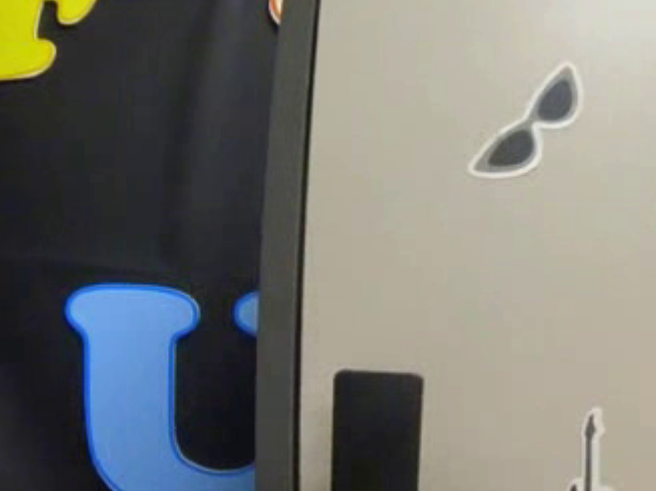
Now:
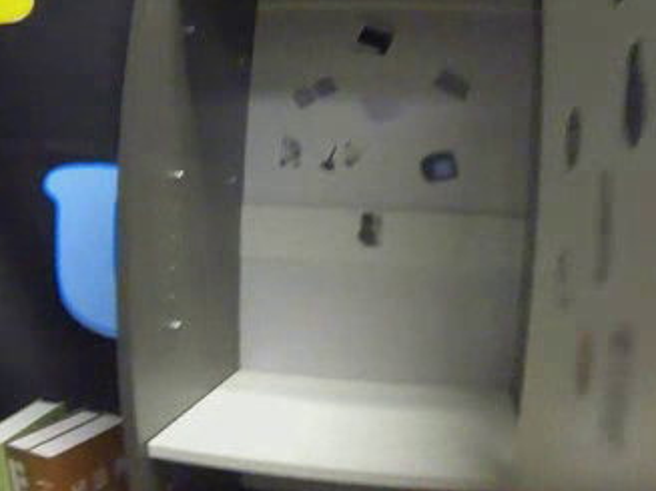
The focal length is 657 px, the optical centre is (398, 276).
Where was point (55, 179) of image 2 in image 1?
[84, 297]
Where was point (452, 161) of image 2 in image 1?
hidden
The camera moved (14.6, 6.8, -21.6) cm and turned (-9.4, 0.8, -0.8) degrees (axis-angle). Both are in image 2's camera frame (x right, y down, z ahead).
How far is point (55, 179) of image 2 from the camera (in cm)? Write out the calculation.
In image 1: (84, 297)
Lens distortion: too large to triangulate
Depth ≈ 83.5 cm
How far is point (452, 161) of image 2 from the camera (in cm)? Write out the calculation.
In image 1: hidden, so can't triangulate
Depth ≈ 78.4 cm
